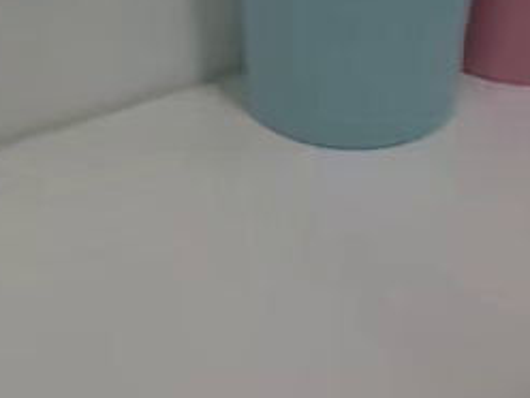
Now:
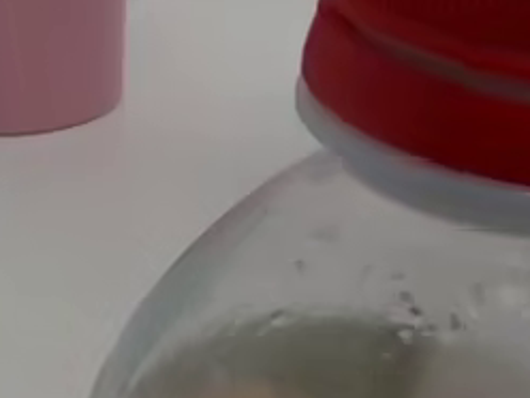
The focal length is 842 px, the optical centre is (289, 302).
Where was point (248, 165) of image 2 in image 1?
out of view
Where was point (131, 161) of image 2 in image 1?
out of view
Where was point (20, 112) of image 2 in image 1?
out of view
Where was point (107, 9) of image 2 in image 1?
out of view
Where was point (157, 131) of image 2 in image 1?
out of view
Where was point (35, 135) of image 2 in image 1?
out of view
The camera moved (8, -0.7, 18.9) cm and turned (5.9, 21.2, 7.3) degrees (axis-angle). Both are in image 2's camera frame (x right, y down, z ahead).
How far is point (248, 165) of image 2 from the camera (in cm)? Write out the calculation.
Match in image 1: out of view, so can't triangulate
Depth ≈ 46.0 cm
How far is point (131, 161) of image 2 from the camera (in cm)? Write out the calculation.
Match in image 1: out of view, so can't triangulate
Depth ≈ 45.2 cm
